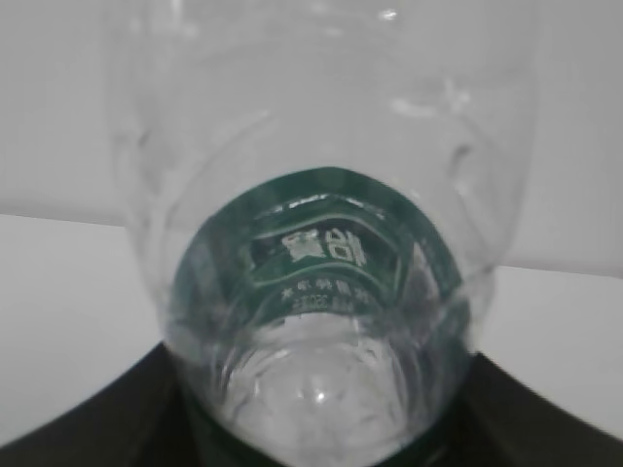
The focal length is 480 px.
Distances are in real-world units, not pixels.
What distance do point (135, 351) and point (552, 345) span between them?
0.982 feet

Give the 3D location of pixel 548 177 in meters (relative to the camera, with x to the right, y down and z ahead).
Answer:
(0.211, -0.035, 0.433)

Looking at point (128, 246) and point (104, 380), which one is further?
point (128, 246)

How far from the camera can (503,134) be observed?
16.36 inches

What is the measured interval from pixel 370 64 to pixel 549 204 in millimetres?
213

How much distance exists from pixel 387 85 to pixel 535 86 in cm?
11.9

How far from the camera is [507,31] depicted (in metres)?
0.37

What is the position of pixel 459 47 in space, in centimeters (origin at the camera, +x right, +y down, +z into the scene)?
(11.6, -13.4, 38.1)

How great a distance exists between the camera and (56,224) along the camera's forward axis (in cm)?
45.4

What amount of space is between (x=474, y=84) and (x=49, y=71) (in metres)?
0.36

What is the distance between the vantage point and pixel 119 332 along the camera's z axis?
342 millimetres

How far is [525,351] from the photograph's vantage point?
0.35 m

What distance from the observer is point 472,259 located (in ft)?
1.46

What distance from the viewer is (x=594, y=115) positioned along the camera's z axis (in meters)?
0.40

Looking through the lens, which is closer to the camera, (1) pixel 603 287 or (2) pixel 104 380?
(2) pixel 104 380

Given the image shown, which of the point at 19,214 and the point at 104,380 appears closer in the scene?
the point at 104,380

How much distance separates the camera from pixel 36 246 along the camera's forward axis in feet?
1.38

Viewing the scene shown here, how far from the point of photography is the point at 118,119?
0.43 m

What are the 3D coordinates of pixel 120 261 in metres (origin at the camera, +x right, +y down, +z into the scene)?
(-0.166, 0.039, 0.412)

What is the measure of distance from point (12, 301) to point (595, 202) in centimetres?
49.6

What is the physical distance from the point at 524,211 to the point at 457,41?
0.17 metres
